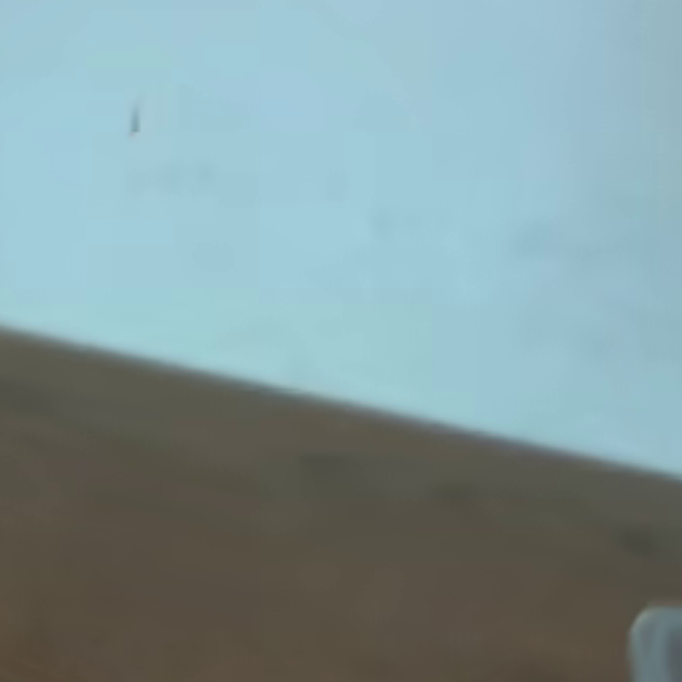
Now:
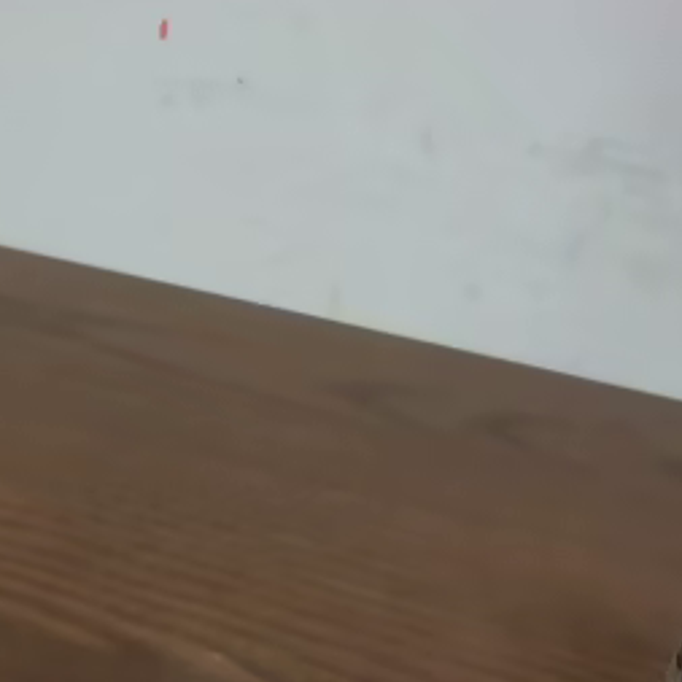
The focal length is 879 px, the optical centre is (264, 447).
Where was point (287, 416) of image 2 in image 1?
[254, 493]
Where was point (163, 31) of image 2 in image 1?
[134, 119]
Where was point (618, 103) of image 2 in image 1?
[566, 194]
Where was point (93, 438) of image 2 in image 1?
[66, 517]
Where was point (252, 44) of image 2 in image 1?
[220, 137]
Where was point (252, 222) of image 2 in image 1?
[222, 302]
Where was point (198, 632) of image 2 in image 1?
out of view
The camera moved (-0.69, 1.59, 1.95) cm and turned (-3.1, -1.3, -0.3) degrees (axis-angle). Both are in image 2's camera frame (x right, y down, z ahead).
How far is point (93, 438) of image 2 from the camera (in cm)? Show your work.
In image 1: (66, 517)
Lens distortion: small
Without the rotation = (66, 517) rotated by (3.1, 1.3, 0.3) degrees = (87, 468)
Parallax in y = 468 - 438 = 30 px
Pixels from centre = 468 - 447 = 21 px
Depth = (focal length · move down - pixels from centre · move ahead) / parallax = (879 · 1.59 - 21 · 1.95) / 30 = (1397.61 - 40.95) / 30 = 1356.66 / 30 = 45.2 cm
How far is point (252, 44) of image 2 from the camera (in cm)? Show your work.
In image 1: (220, 137)
Lens distortion: small
Without the rotation = (220, 137) rotated by (3.1, 1.3, 0.3) degrees = (241, 83)
Parallax in y = 83 - 44 = 39 px
Pixels from centre = 83 - 447 = -364 px
Depth = (focal length · move down - pixels from centre · move ahead) / parallax = (879 · 1.59 - (-364) · 1.95) / 39 = (1397.61 - (-709.8)) / 39 = 2107.41 / 39 = 54.0 cm
